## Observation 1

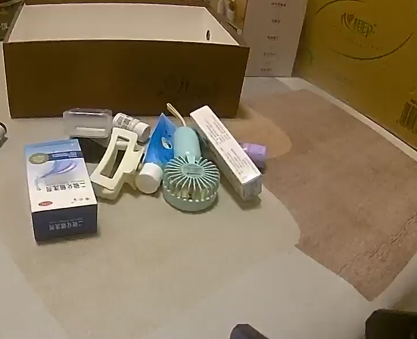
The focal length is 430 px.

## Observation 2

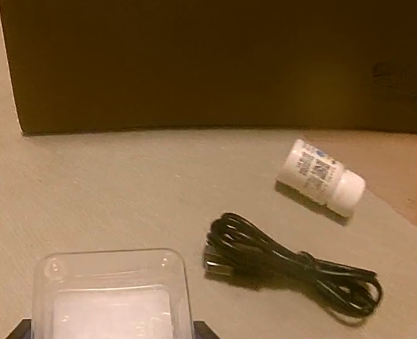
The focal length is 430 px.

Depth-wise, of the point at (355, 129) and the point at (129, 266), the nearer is the point at (129, 266).
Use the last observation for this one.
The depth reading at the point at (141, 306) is 4.8 inches.
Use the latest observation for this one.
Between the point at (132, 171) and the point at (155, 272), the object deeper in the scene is the point at (132, 171).
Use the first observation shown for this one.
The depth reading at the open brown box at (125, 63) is 22.0 inches.
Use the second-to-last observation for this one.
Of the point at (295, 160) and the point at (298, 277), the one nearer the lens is the point at (298, 277).
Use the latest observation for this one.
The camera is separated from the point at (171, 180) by 9.3 inches.
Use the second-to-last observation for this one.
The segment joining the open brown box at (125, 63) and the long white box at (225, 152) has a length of 7.4 inches.
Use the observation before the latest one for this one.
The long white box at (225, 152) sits 19.7 inches from the camera.
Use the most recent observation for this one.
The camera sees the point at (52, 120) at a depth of 9.2 inches.
